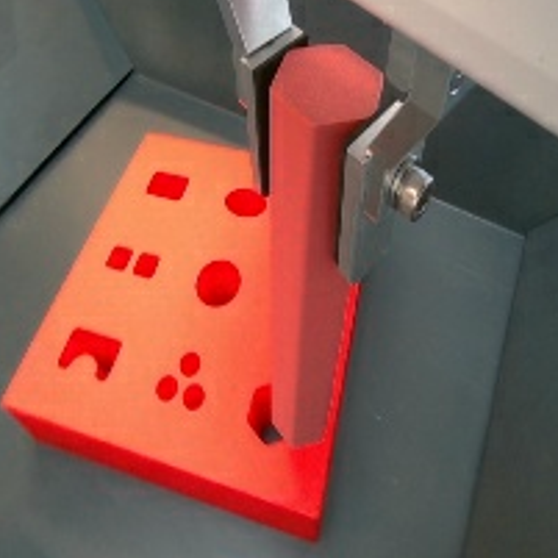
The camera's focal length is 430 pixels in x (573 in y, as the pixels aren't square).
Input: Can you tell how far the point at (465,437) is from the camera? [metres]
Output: Somewhere near 0.329 metres.
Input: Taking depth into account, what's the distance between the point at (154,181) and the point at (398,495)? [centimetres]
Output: Around 29.5 centimetres.
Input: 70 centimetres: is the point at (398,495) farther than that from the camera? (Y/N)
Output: N
